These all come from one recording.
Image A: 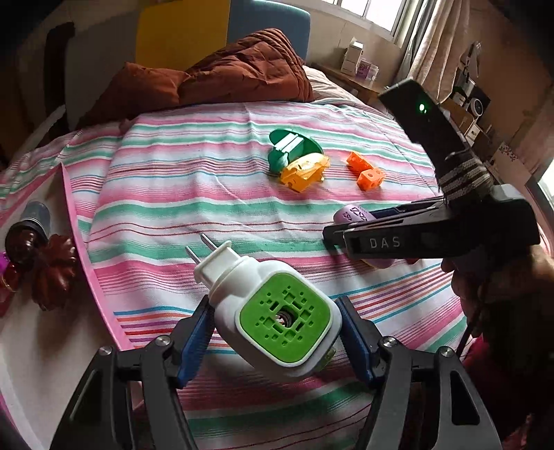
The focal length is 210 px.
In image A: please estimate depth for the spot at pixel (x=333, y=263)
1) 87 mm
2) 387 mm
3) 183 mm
3) 183 mm

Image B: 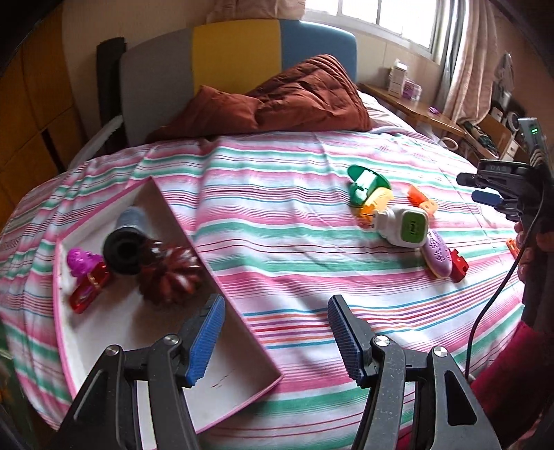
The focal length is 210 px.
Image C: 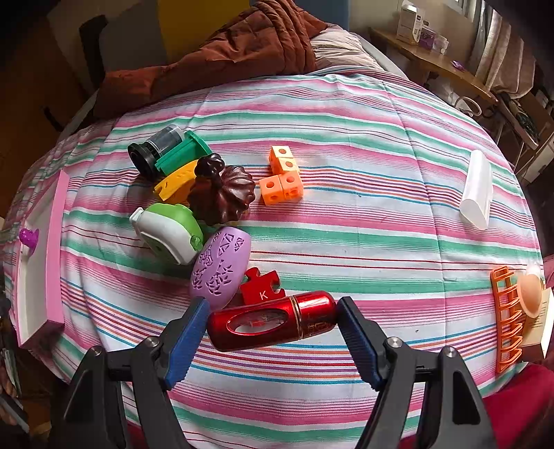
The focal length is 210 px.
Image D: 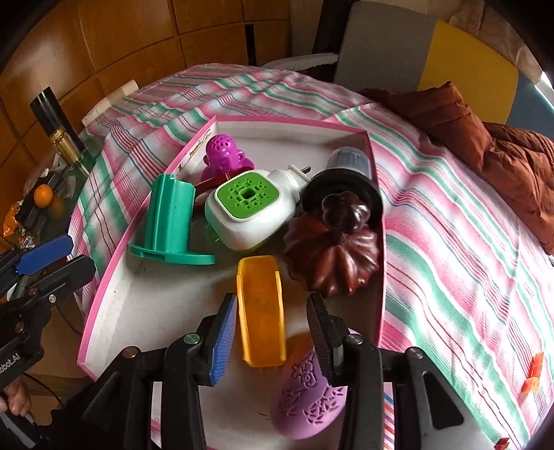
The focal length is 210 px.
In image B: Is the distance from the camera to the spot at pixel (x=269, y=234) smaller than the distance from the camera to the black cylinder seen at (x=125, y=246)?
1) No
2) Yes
1) No

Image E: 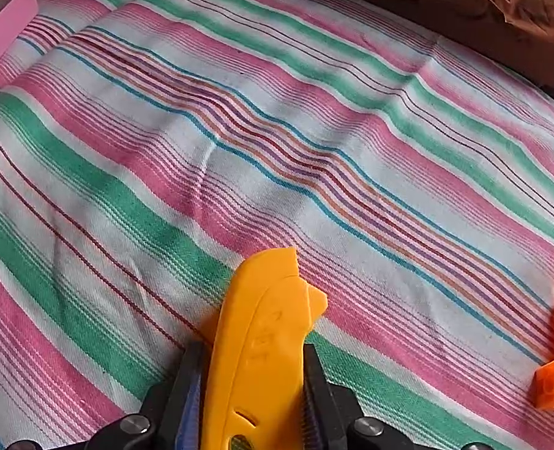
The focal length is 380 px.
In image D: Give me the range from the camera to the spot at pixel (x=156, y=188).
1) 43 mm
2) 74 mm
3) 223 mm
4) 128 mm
4) 128 mm

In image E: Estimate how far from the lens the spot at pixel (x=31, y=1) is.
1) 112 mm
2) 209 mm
2) 209 mm

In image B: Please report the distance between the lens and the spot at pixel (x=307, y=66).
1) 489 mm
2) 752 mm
1) 489 mm

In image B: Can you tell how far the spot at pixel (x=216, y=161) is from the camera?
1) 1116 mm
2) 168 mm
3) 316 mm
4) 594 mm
3) 316 mm

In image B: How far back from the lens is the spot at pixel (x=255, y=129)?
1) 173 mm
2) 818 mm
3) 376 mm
3) 376 mm

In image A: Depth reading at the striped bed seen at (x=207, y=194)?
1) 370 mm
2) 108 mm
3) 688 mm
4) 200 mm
4) 200 mm

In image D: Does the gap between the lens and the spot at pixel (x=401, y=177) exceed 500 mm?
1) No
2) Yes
1) No

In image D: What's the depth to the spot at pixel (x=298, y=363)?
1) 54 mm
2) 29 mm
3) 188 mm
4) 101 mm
4) 101 mm

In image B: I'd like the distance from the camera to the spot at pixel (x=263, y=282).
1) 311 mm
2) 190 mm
2) 190 mm

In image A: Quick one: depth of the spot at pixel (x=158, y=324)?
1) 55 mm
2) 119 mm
2) 119 mm

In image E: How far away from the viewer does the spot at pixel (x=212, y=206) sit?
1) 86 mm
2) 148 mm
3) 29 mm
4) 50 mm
2) 148 mm

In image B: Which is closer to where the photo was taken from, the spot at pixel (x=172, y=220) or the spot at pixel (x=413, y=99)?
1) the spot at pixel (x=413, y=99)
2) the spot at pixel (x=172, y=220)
2) the spot at pixel (x=172, y=220)

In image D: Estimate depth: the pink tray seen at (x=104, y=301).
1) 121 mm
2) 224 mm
1) 121 mm

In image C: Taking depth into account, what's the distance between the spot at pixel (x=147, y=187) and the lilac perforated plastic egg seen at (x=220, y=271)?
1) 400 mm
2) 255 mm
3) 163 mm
3) 163 mm

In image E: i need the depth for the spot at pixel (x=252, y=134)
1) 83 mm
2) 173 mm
2) 173 mm

